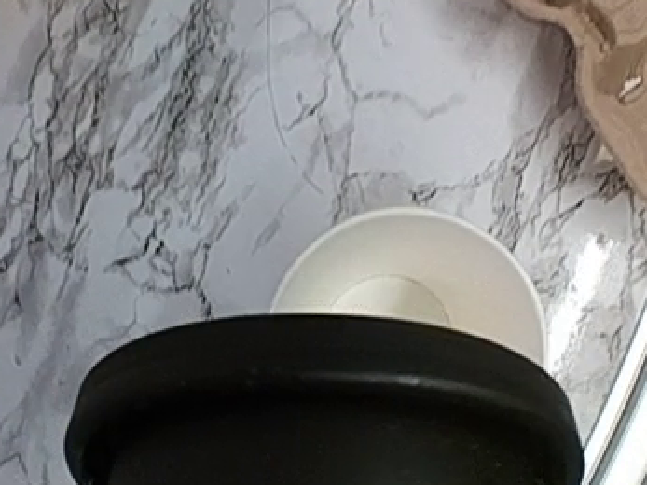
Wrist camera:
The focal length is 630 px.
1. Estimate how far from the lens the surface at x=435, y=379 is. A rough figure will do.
The depth is 71 mm.
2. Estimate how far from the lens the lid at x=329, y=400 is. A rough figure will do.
The depth is 71 mm.
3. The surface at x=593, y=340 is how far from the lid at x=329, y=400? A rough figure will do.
roughly 259 mm
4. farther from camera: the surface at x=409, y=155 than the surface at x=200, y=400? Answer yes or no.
yes
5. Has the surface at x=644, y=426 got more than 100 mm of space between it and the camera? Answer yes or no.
yes
